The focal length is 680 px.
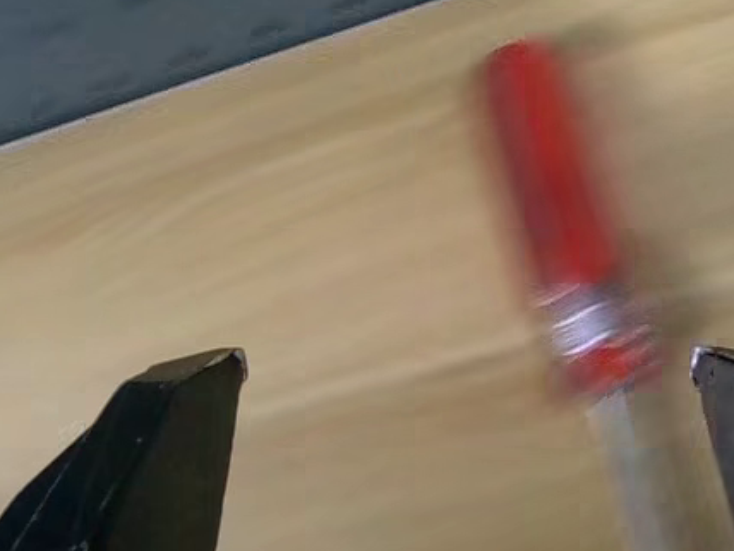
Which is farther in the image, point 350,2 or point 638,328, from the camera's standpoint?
point 350,2

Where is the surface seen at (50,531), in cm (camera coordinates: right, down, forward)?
(-2.9, 2.4, 6.3)

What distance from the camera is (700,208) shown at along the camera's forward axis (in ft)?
0.573

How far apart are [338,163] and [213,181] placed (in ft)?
0.132

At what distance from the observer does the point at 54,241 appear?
8.78 inches

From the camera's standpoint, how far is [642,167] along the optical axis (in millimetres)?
182

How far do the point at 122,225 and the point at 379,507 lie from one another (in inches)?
4.68

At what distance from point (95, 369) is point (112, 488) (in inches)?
5.90

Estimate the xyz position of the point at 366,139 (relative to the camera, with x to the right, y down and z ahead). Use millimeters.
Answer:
(0, -40, 204)

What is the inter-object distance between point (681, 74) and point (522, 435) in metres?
0.111

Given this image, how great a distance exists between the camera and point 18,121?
24.7 cm

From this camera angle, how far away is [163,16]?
0.717ft

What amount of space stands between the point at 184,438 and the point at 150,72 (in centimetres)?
18.5

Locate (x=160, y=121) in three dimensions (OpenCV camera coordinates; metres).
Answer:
(-0.066, -0.050, 0.226)

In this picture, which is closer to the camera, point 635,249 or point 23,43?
point 635,249

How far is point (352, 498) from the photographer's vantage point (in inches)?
6.79

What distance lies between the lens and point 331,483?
0.175m

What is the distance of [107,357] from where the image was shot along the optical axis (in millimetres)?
205

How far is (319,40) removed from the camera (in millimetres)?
220

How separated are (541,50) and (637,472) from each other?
0.395ft
